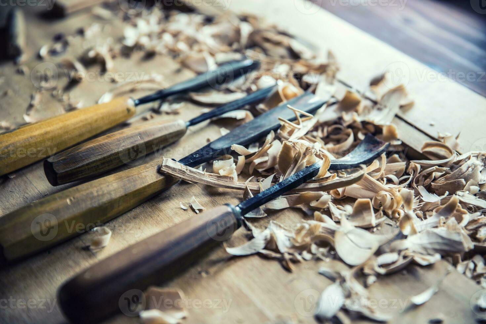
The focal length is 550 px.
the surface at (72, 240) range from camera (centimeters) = 37
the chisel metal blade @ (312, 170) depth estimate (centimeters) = 40
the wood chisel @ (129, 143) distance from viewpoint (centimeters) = 41
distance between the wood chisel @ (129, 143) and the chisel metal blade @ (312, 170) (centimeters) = 14
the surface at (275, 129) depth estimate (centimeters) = 45
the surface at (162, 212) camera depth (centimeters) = 40
